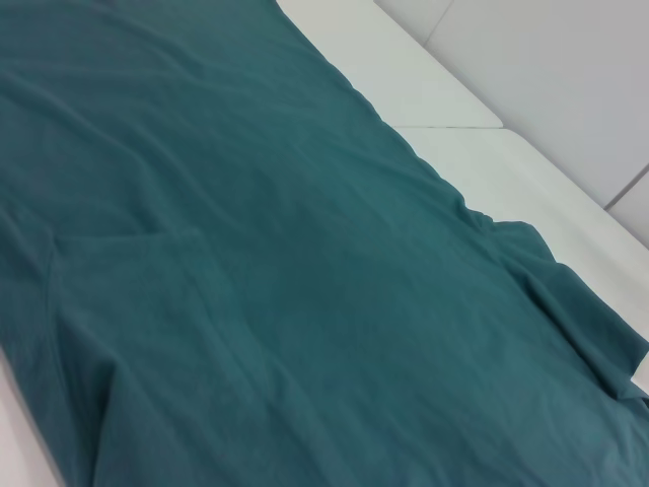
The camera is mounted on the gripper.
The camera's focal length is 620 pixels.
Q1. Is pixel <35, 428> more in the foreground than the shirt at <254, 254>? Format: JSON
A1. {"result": true}

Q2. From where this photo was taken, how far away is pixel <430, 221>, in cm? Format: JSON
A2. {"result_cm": 55.3}

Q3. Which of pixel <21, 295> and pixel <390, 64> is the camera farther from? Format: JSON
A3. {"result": "pixel <390, 64>"}

